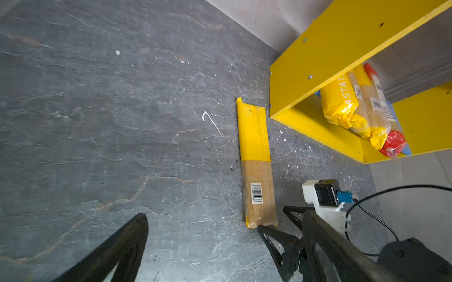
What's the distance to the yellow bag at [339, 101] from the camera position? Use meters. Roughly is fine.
0.31 meters.

